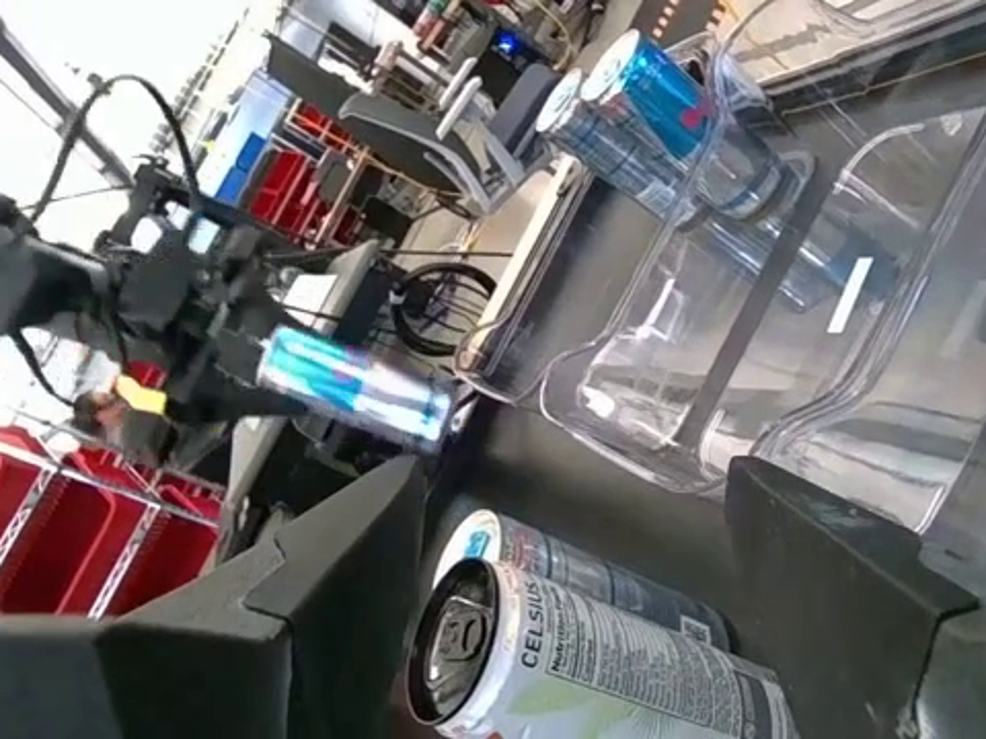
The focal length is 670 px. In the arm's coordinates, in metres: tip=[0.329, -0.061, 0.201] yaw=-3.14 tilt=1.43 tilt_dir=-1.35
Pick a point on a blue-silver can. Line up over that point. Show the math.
Blue-silver can: pixel (317, 370)
Spot straight below the gripper: right of the picture
Gap right in the picture: about -0.247 m
Gap up in the picture: about 0.308 m
Picture right, in the arm's axes = (cos(yaw), sin(yaw)) = (cos(-3.14), sin(-3.14)) = (-1.000, -0.002)
Picture up, in the arm's axes = (-sin(yaw), cos(yaw)) = (0.002, -1.000)
Move = gap right * picture right + gap up * picture up = -0.247 * (-1.000, -0.002) + 0.308 * (0.002, -1.000) = (0.248, -0.308) m
Goal = tip + move = (0.329, -0.061) + (0.248, -0.308) = (0.577, -0.369) m
Distance to move = sqrt(0.248^2 + (-0.308)^2) = 0.395 m
Already lined up (within 0.02 m)? 0.395 >= 0.02, so no
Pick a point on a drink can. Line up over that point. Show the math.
Drink can: pixel (489, 536)
Spot straight below the gripper: right of the picture
Gap right in the picture: about -0.124 m
Gap up in the picture: about 0.106 m
Picture right, in the arm's axes = (cos(yaw), sin(yaw)) = (cos(-3.14), sin(-3.14)) = (-1.000, -0.002)
Picture up, in the arm's axes = (-sin(yaw), cos(yaw)) = (0.002, -1.000)
Move = gap right * picture right + gap up * picture up = -0.124 * (-1.000, -0.002) + 0.106 * (0.002, -1.000) = (0.124, -0.106) m
Goal = tip + move = (0.329, -0.061) + (0.124, -0.106) = (0.453, -0.167) m
Distance to move = sqrt(0.124^2 + (-0.106)^2) = 0.163 m
Already lined up (within 0.02 m)? 0.163 >= 0.02, so no
